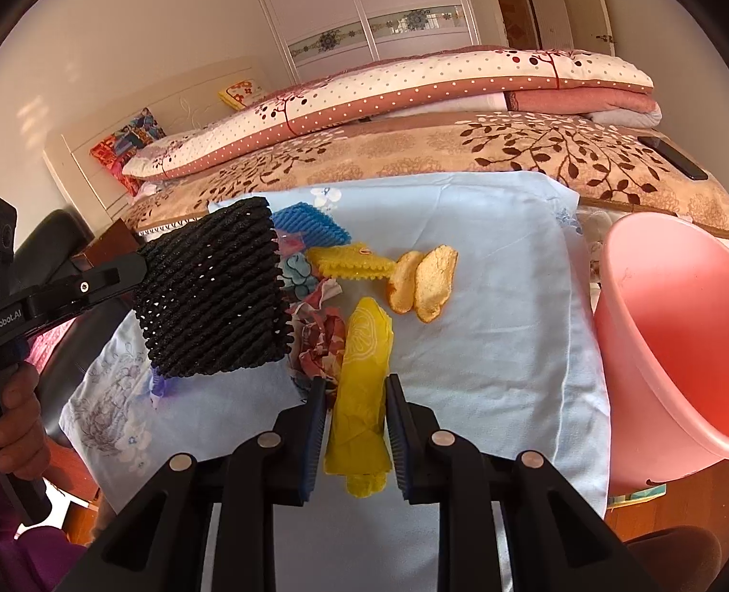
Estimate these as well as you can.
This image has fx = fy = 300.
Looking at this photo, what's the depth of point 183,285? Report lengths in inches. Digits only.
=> 5.2
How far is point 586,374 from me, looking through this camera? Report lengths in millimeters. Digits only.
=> 128
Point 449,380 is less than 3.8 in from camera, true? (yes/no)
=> no
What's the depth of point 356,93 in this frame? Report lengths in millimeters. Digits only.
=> 531
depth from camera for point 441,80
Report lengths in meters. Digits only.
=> 0.451
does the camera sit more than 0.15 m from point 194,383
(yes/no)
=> yes
